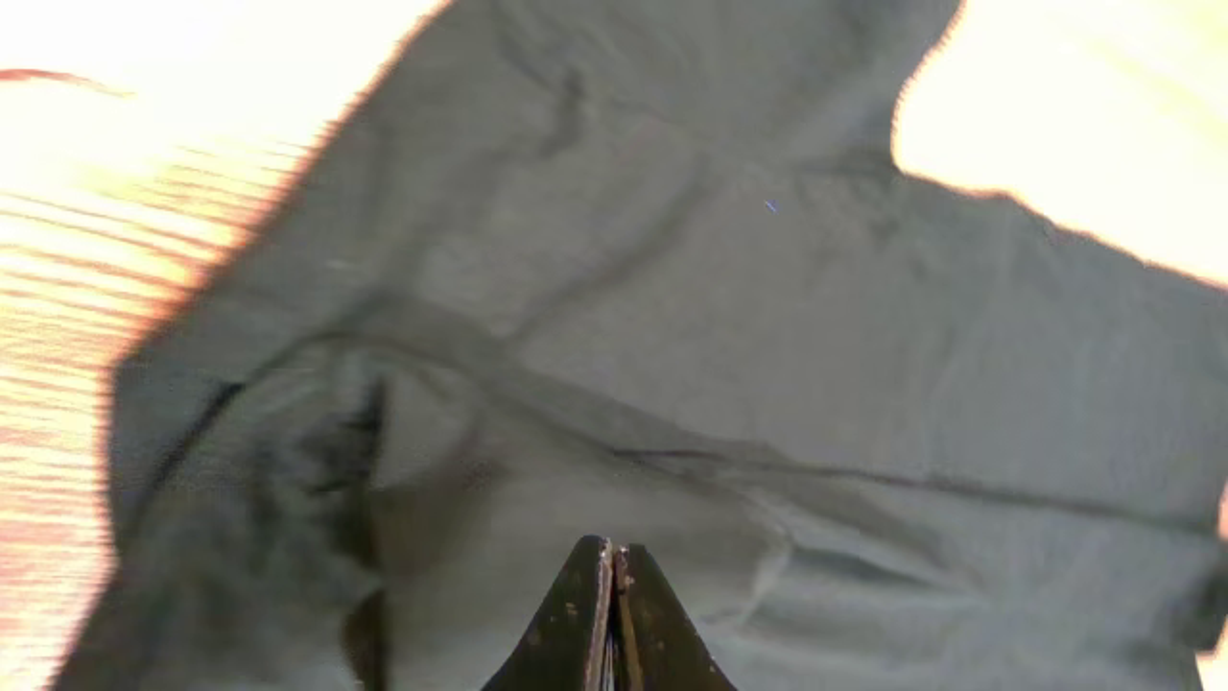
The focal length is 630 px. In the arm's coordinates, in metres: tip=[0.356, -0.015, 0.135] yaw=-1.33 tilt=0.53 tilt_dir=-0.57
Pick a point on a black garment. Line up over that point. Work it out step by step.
Black garment: pixel (603, 309)
Where the gripper would land: (456, 401)
Error right in the picture ≈ 0.058 m
Error up in the picture ≈ 0.033 m
Picture right, in the arm's axes = (cos(yaw), sin(yaw)) = (cos(-1.33), sin(-1.33)) = (0.238, -0.971)
Picture up, in the arm's axes = (-sin(yaw), cos(yaw)) = (0.971, 0.238)
Move = error right × picture right + error up × picture up = 0.058 × (0.238, -0.971) + 0.033 × (0.971, 0.238) = (0.046, -0.048) m
New position = tip + move = (0.356, -0.015) + (0.046, -0.048) = (0.402, -0.063) m
Length of the move = √(0.046² + (-0.048)²) = 0.066 m
Lined up to begin with (within 0.02 m)? 0.066 ≥ 0.02, so no
